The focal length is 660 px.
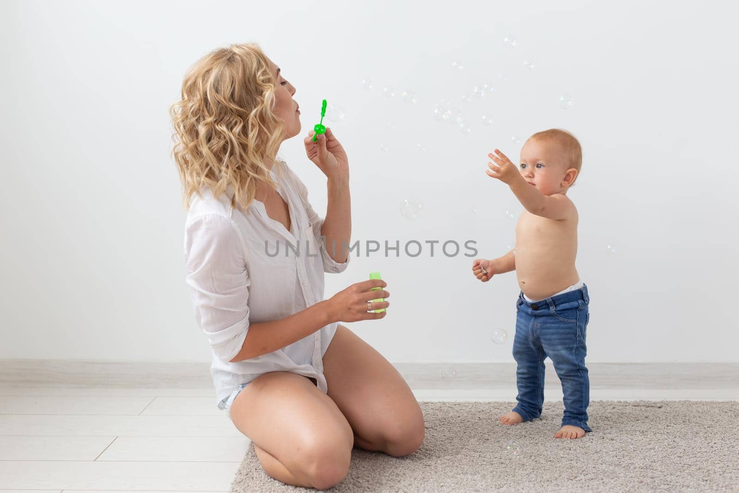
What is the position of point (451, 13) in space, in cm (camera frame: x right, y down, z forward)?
(27, -76, 215)

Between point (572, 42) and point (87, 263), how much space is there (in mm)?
1804

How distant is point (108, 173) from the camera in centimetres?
226

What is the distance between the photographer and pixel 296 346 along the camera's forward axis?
1.73m

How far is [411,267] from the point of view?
229 cm

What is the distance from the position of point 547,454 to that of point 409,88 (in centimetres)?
120

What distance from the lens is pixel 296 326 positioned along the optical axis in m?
1.56

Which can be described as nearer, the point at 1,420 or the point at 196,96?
the point at 196,96

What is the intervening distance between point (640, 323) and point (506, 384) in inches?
20.1

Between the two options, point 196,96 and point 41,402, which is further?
point 41,402

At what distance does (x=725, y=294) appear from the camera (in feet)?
7.51

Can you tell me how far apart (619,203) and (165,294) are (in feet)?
5.24

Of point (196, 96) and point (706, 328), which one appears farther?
point (706, 328)

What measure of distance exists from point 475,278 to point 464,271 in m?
0.05

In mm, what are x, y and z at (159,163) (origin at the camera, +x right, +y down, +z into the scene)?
(-715, -282, 2258)

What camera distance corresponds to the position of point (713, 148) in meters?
2.22

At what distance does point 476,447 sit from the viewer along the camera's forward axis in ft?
5.72

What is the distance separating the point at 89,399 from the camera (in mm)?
2227

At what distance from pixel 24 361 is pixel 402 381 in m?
1.41

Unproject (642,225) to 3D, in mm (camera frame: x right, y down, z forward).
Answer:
(927, -72, 2252)

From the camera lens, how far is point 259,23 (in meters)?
2.17
